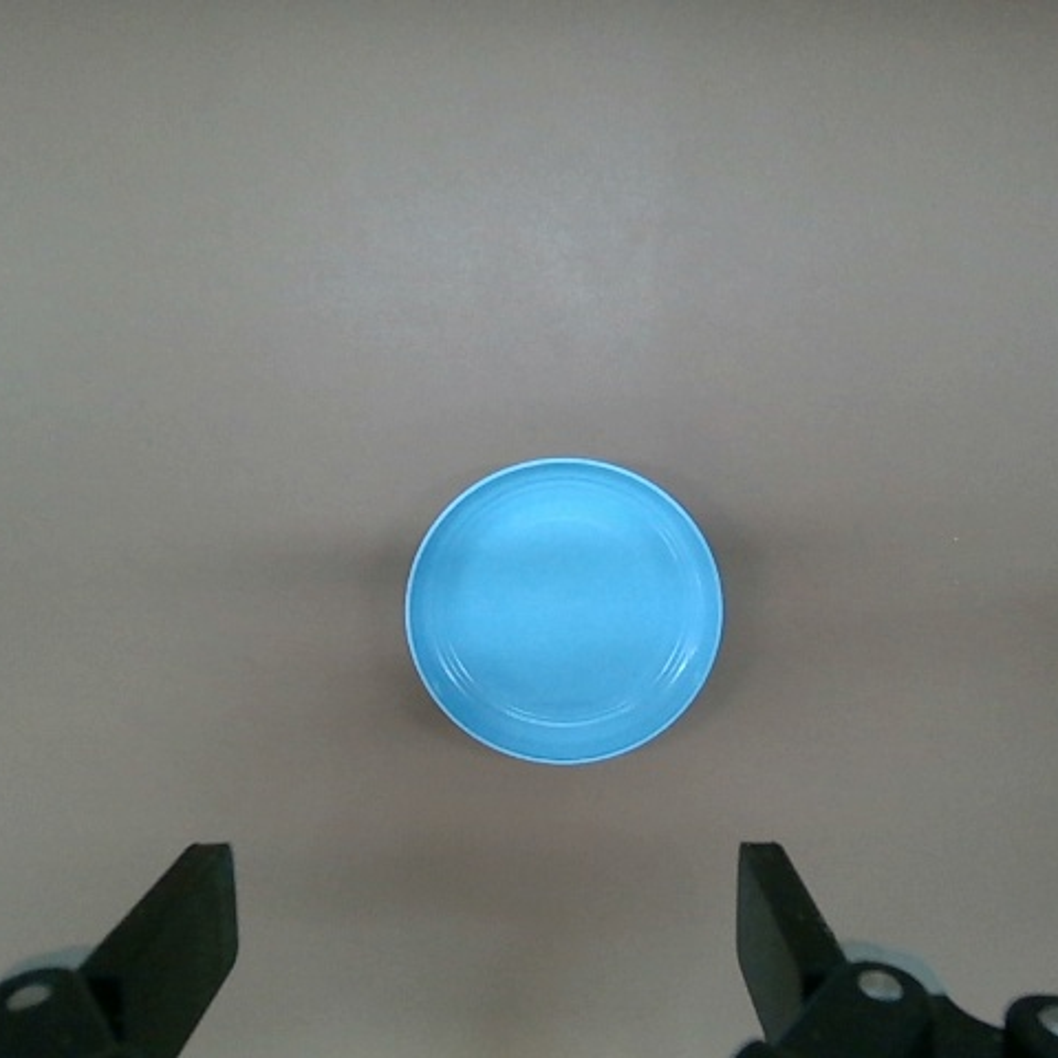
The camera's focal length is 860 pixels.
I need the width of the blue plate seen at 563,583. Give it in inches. 7.7 in, roughly.
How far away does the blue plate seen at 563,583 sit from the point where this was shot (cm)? I'd estimate 54.8 cm.
